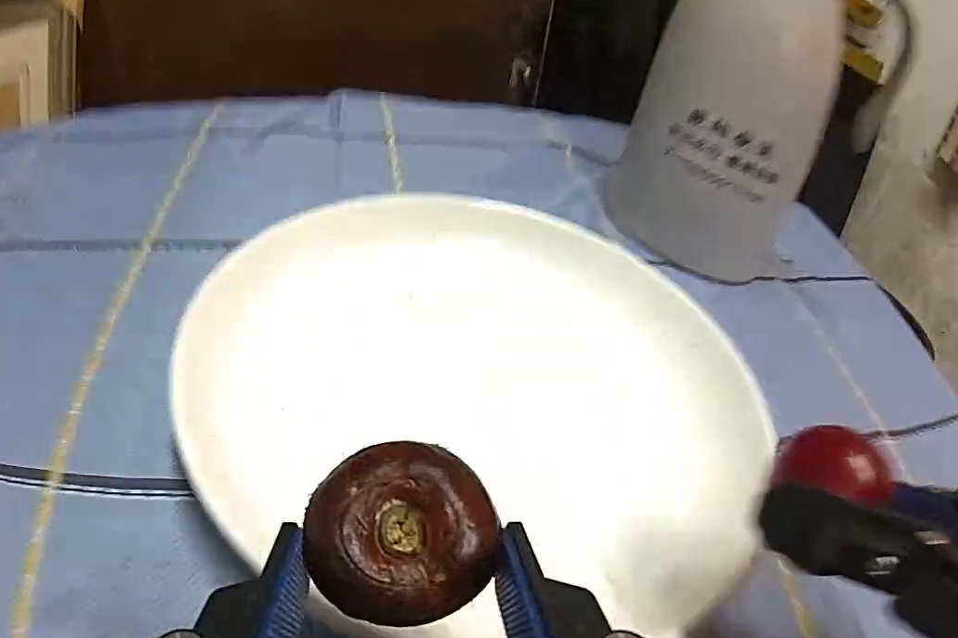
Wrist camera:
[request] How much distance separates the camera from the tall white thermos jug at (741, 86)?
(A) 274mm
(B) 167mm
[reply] (A) 274mm
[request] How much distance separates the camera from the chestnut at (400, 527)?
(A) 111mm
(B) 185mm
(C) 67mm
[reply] (A) 111mm
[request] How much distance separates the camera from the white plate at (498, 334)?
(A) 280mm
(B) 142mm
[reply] (A) 280mm
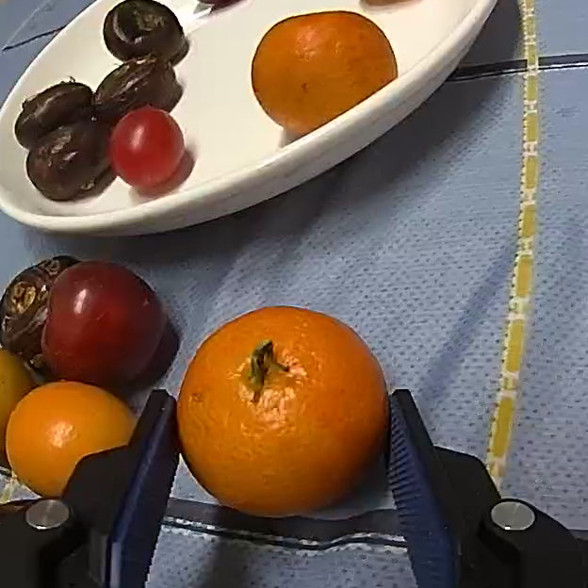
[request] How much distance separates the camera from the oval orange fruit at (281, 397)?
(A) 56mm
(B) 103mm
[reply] (B) 103mm
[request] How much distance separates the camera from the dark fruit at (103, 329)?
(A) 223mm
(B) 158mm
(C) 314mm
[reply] (B) 158mm
